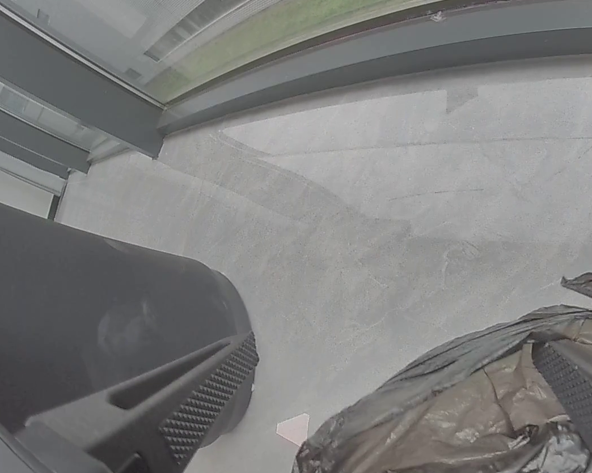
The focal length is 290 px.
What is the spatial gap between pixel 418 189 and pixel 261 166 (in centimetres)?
30.4

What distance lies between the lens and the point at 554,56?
0.683 feet

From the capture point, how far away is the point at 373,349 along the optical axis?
1.034ft

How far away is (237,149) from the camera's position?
0.600 m

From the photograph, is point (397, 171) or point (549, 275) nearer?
point (549, 275)

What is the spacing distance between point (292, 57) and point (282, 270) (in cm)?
38.1

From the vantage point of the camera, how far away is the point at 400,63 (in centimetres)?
34.1

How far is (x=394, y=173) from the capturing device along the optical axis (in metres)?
0.336

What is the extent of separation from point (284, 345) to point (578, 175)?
0.408m

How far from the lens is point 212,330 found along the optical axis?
0.412 m

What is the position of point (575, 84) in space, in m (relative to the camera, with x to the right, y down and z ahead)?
(0.288, -0.158, 0.191)

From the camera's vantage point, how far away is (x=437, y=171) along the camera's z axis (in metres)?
0.296

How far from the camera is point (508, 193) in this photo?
0.237m

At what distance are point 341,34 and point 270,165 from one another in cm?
25.4

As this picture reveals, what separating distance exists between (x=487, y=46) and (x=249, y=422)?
619 mm

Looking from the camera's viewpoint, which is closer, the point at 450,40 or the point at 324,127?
the point at 450,40

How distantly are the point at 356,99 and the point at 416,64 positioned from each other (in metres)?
0.106

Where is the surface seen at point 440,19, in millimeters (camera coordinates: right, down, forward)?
(175, -287, 290)

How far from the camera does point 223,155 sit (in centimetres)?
63.8

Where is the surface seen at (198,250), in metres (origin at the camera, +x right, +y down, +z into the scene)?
(-0.200, 0.030, 0.622)

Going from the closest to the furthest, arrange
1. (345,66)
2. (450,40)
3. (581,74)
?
1. (581,74)
2. (450,40)
3. (345,66)

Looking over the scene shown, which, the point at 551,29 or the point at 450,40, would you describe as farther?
the point at 450,40

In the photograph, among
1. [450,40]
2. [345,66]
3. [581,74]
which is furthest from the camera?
[345,66]
